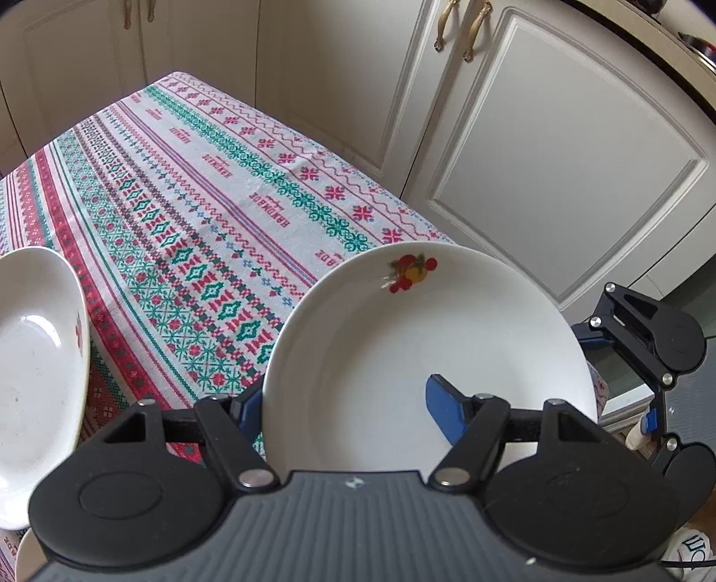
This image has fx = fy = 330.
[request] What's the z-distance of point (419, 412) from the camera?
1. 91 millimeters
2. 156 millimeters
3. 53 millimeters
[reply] 2.
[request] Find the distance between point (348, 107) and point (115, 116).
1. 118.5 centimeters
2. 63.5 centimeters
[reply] 2.
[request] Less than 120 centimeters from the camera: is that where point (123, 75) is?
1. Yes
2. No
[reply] 1.
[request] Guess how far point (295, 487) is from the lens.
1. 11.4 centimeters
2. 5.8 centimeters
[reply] 2.
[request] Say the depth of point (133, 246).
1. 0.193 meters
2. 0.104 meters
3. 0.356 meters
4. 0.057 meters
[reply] 1.
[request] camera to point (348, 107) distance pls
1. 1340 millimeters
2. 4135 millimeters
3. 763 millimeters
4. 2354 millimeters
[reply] 3.
